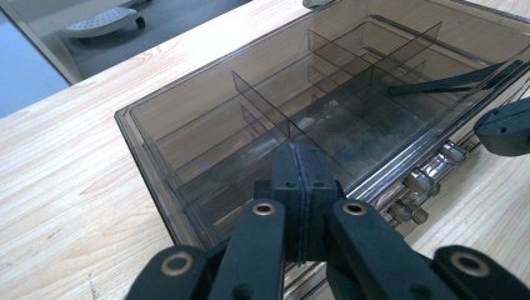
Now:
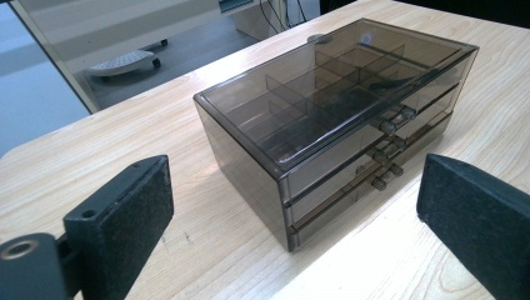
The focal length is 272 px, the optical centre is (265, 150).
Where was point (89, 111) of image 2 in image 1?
[67, 81]
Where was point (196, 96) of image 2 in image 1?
[119, 114]
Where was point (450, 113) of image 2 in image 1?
hidden
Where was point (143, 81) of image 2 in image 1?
[126, 44]
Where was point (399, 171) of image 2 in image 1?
[423, 219]
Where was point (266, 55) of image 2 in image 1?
[251, 24]
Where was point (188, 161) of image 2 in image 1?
[138, 182]
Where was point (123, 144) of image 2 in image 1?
[60, 152]
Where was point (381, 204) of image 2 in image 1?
hidden
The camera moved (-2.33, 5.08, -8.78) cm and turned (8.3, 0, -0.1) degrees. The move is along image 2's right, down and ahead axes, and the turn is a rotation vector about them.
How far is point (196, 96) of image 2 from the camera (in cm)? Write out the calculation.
Match in image 1: (119, 114)
Lens distortion: small
Corrected for the turn = (119, 114) rotated by (-8.3, 0, 0.1) degrees = (120, 153)
Shift in x = 120 - 196 = -76 px
Pixels from centre = 120 - 265 = -145 px
Depth = (focal length · move right - pixels from centre · move ahead) / shift = (272 · (-2.33) - (-145) · (-8.78)) / (-76) = (-633.76 - 1273.1) / (-76) = -1906.86 / (-76) = 25.1 cm
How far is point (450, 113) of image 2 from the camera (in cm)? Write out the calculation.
Match in image 1: hidden, so can't triangulate
Depth ≈ 29.2 cm
